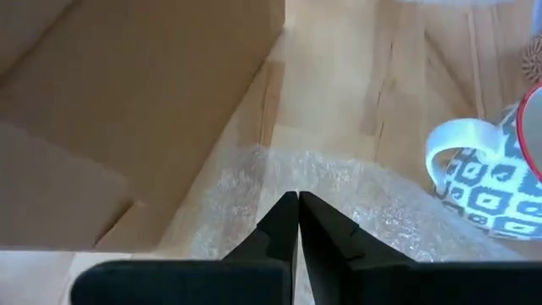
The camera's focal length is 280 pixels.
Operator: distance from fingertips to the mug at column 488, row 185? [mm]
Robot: Distance is 139 mm.
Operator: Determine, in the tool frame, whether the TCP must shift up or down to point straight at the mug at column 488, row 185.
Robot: You'd move down.
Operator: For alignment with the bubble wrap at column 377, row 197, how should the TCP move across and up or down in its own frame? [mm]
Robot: Shift 79 mm right and 59 mm down.
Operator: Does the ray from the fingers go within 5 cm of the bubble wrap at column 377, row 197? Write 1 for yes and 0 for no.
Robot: 0
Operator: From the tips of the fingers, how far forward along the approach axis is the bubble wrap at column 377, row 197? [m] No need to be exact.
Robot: About 0.11 m, forward only.
